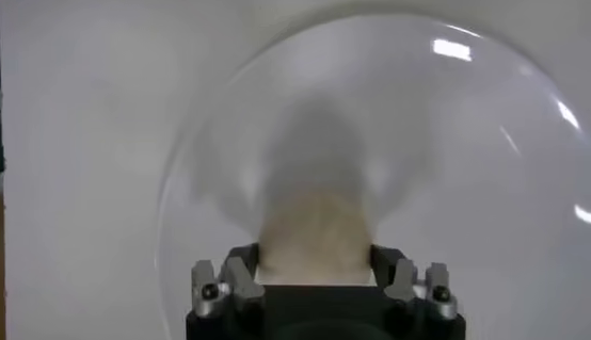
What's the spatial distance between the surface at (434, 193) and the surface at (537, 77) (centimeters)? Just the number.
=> 10.3
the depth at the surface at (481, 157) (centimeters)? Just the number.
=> 25.3
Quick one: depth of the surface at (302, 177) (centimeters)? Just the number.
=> 24.7
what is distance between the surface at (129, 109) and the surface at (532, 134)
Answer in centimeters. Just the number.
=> 29.1
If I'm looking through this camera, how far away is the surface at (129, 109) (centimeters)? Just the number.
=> 25.2
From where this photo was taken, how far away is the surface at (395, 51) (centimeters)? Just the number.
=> 23.4
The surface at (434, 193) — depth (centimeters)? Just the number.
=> 25.2
